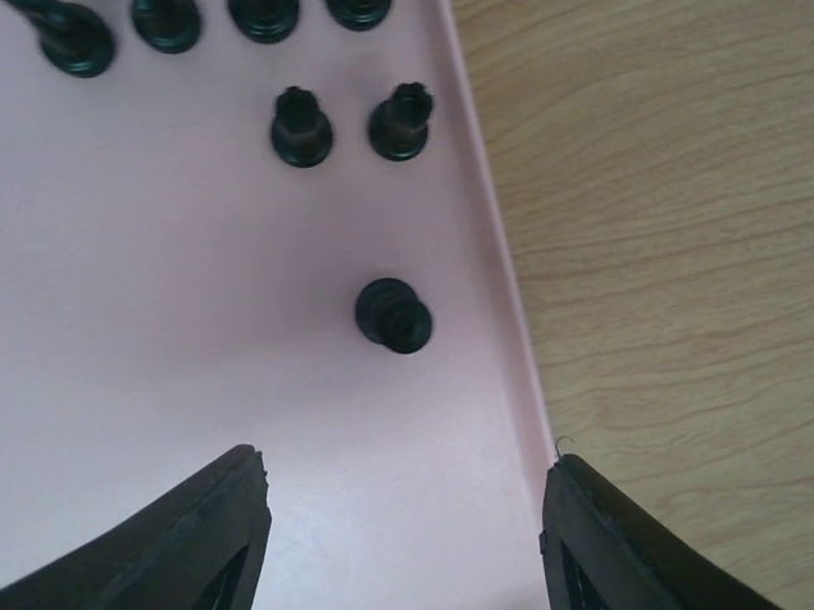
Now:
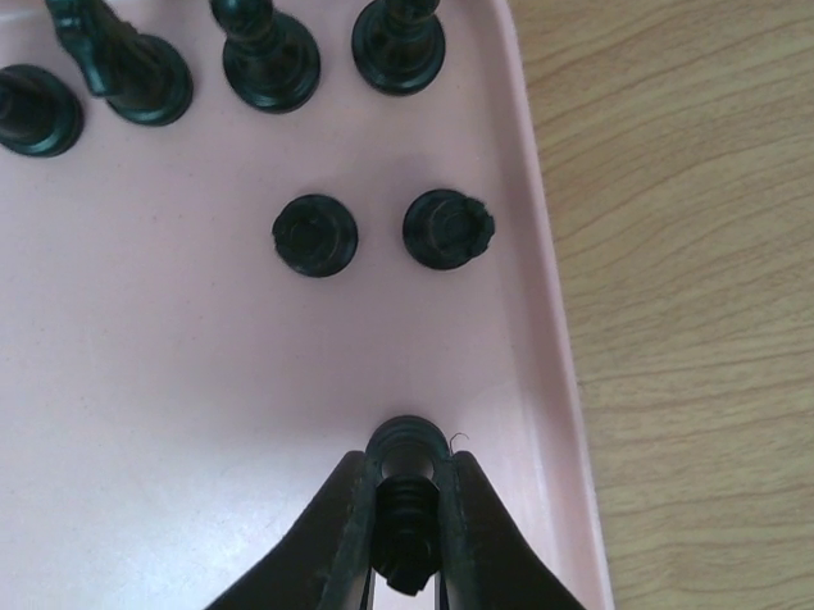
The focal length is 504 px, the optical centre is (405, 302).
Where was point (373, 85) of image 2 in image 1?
[341, 21]
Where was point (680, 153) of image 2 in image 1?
[574, 76]
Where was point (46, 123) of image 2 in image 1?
[89, 45]
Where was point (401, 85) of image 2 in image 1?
[362, 19]
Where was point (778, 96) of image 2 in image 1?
[642, 34]
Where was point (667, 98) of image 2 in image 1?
[561, 34]
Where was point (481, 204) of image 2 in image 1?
[423, 87]
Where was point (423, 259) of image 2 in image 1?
[386, 154]
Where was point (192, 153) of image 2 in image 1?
[202, 74]
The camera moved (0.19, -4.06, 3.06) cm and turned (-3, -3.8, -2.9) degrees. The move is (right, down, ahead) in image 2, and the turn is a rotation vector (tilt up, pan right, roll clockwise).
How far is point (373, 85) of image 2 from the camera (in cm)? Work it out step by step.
Same point in image 1: (341, 21)
Lens distortion: small
Without the rotation = (341, 21) rotated by (3, 3.8, 2.9) degrees = (389, -15)
Shift in y = -15 − 85 = -100 px
Pixels from centre = -15 − 302 = -317 px
Depth = (focal length × move down − pixels from centre × move ahead) / shift = (504 × (-4.06) − (-317) × 3.06) / (-100) = (-2046.24 − (-970.02)) / (-100) = -1076.22 / (-100) = 10.8 cm
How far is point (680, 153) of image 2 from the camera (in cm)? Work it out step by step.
Same point in image 1: (574, 76)
Lens distortion: small
Without the rotation = (574, 76) rotated by (3, 3.8, 2.9) degrees = (630, 47)
Shift in y = 47 − 153 = -106 px
Pixels from centre = 47 − 302 = -255 px
Depth = (focal length × move down − pixels from centre × move ahead) / shift = (504 × (-4.06) − (-255) × 3.06) / (-106) = (-2046.24 − (-780.3)) / (-106) = -1265.94 / (-106) = 11.9 cm
